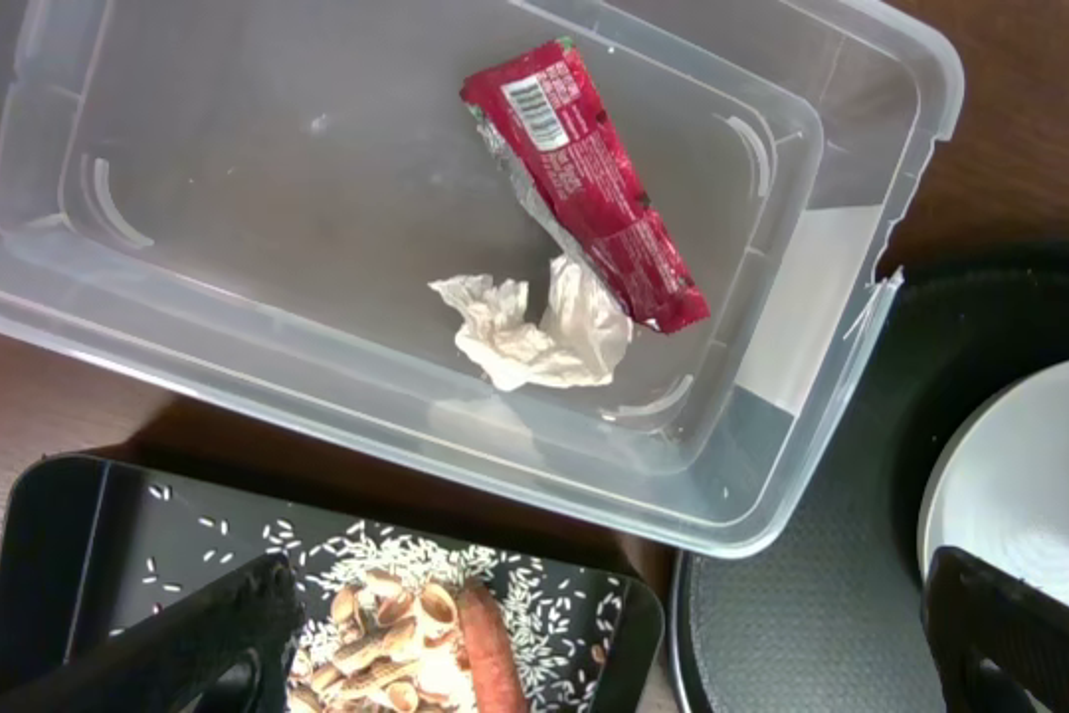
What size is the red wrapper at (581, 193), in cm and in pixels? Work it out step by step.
Actual size ≈ 12.8 cm
Edges: (513, 60), (650, 328)
Apparent size = √((650 - 513)² + (328 - 60)²) = 301 px
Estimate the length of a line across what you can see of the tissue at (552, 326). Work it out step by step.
Actual size ≈ 7.3 cm
Edges: (457, 345), (623, 312)
Apparent size = √((623 - 457)² + (345 - 312)²) = 169 px
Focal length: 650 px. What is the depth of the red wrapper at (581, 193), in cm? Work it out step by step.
Depth = focal length × actual size / apparent size = 650 × 12.8 / 301 = 27.6 cm
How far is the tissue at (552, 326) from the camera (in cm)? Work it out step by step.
Depth = focal length × actual size / apparent size = 650 × 7.3 / 169 = 28.1 cm
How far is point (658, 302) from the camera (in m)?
0.261
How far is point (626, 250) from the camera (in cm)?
26.4
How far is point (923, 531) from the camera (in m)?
0.339
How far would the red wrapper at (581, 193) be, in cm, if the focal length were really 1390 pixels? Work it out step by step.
Depth = focal length × actual size / apparent size = 1390 × 12.8 / 301 = 59.1 cm
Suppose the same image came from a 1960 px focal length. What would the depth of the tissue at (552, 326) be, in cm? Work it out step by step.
Depth = focal length × actual size / apparent size = 1960 × 7.3 / 169 = 84.7 cm
